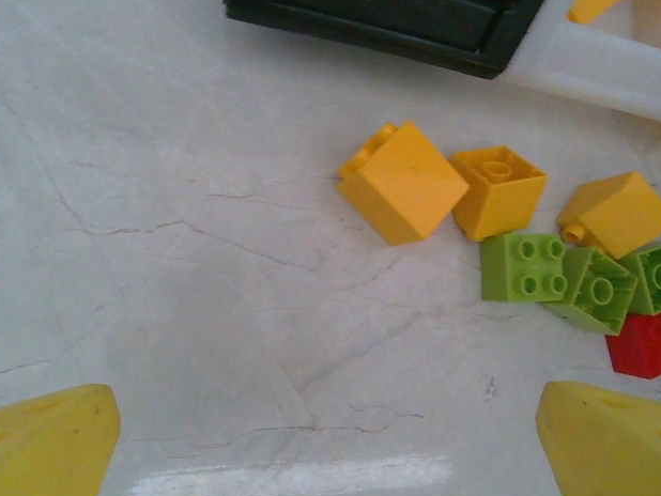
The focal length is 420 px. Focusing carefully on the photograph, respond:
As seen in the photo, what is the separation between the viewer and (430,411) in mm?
195

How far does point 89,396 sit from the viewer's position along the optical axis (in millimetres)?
83

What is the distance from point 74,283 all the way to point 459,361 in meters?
0.170

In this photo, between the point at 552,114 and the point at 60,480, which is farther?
the point at 552,114

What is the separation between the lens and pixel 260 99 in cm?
18.3

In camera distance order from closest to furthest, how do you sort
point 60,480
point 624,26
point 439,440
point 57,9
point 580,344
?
point 60,480, point 57,9, point 439,440, point 580,344, point 624,26

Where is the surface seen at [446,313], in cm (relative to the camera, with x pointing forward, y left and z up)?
(20.1, -5.5, -3.1)

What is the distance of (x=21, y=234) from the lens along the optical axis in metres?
0.154

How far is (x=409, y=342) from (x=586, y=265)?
91mm

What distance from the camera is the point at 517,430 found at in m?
0.207

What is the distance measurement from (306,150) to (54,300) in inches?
4.63

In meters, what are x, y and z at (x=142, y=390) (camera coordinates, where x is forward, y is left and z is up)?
(0.161, 0.073, -0.056)

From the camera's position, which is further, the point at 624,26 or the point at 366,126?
the point at 624,26

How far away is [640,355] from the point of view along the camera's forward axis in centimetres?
21.0

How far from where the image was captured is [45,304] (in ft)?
0.505

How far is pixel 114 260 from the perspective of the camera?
162mm

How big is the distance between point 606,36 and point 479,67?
0.189ft

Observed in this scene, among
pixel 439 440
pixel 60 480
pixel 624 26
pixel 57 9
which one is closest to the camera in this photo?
pixel 60 480

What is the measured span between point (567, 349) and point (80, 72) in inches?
10.27

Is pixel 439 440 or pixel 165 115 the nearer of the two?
pixel 165 115

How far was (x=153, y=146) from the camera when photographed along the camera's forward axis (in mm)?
169

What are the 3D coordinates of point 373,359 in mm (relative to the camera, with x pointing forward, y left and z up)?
(189, -19, -50)

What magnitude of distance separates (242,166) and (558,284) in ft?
0.505
